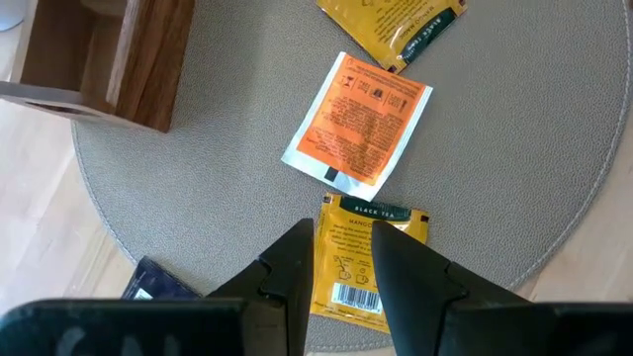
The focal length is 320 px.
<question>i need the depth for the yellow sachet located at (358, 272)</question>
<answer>19.9 centimeters.</answer>
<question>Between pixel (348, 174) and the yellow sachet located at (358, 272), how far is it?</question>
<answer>6.2 centimeters.</answer>
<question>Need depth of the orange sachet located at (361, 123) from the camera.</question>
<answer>20.7 centimeters.</answer>
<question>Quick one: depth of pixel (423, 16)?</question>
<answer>20.7 centimeters.</answer>
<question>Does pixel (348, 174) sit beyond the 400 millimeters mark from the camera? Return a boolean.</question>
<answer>False</answer>
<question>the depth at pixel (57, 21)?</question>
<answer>21.9 centimeters.</answer>
